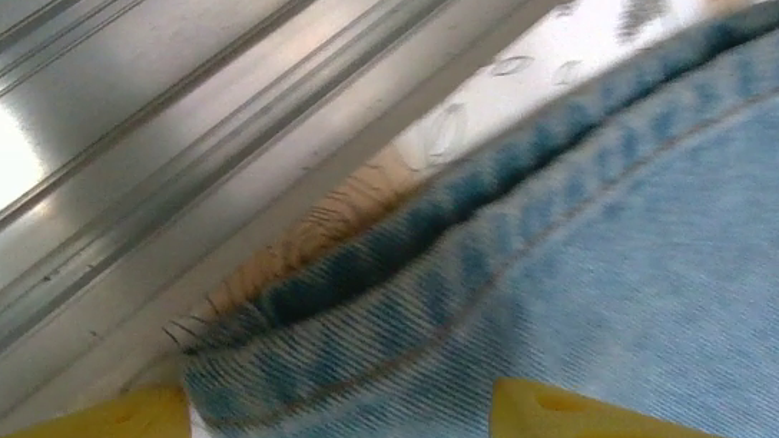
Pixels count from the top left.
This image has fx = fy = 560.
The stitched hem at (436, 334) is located 0.022 metres from the end effector's fingertips.
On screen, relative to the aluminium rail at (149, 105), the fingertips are lower.
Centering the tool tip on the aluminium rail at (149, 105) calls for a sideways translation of 0.032 metres left.
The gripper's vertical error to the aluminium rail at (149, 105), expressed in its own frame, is 0.045 metres up.
